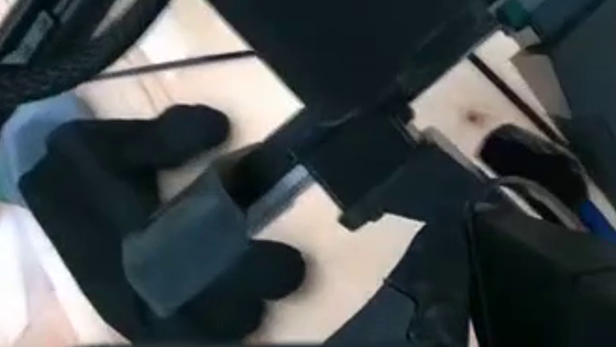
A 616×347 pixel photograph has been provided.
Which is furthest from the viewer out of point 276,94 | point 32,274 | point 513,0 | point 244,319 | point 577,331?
point 32,274

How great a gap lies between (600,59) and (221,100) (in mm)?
228

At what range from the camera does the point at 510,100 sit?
23.1 cm

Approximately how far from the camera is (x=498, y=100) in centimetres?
23.4

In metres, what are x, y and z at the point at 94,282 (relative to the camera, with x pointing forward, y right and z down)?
(0.336, -0.106, 0.054)

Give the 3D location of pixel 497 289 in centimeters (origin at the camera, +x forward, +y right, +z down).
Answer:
(8.5, 2.7, 1.6)

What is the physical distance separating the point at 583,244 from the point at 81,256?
1.028 ft

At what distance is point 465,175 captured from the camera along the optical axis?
153 millimetres

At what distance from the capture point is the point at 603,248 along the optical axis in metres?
0.070

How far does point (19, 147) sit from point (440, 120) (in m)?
0.257

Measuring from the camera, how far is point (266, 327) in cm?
27.9

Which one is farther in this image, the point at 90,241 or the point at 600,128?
the point at 90,241

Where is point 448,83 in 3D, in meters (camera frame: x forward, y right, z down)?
(0.251, 0.059, -0.038)

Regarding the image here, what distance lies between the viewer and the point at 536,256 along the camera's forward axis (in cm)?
7.0

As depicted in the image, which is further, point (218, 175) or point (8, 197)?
point (8, 197)

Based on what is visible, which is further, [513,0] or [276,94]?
[276,94]

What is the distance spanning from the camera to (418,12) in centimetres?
8.6

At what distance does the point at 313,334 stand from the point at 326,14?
0.198m

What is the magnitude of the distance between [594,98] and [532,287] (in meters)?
0.090

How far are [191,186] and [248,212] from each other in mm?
15

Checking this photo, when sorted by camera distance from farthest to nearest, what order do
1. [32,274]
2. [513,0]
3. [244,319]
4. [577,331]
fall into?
[32,274] > [244,319] > [513,0] > [577,331]

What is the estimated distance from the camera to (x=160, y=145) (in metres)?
0.341

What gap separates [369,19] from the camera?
87mm
